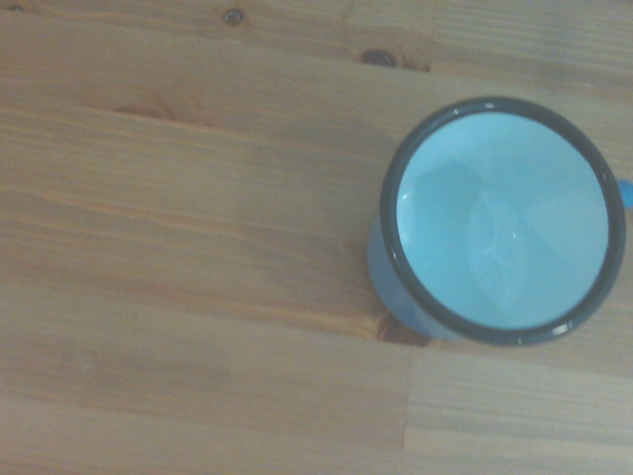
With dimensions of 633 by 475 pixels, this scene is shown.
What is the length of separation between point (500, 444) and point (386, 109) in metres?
0.173

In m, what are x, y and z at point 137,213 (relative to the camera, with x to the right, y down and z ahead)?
(-0.086, -0.015, 0.292)

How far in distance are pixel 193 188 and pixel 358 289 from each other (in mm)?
96

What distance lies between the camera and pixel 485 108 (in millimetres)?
226

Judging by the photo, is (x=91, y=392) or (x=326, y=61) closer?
(x=91, y=392)

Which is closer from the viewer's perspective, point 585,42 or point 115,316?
point 115,316

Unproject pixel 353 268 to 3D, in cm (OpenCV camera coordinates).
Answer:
(2.0, 1.2, 29.2)

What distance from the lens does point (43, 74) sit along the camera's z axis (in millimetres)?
305

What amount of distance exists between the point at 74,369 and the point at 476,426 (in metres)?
0.188

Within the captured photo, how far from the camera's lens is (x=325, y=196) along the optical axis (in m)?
0.299

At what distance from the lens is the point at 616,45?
1.066 feet

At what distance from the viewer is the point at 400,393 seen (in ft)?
0.927

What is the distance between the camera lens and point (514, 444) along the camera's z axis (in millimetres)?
281

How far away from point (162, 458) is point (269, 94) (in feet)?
0.602

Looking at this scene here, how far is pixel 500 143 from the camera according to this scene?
235 millimetres

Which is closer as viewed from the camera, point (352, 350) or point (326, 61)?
point (352, 350)

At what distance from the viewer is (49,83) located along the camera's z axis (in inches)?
11.96

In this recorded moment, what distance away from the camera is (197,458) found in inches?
10.71

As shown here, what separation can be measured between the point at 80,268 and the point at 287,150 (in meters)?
0.115

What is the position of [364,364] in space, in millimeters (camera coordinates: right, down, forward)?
(24, 57, 284)

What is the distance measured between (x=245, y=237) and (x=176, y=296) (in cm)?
4.3
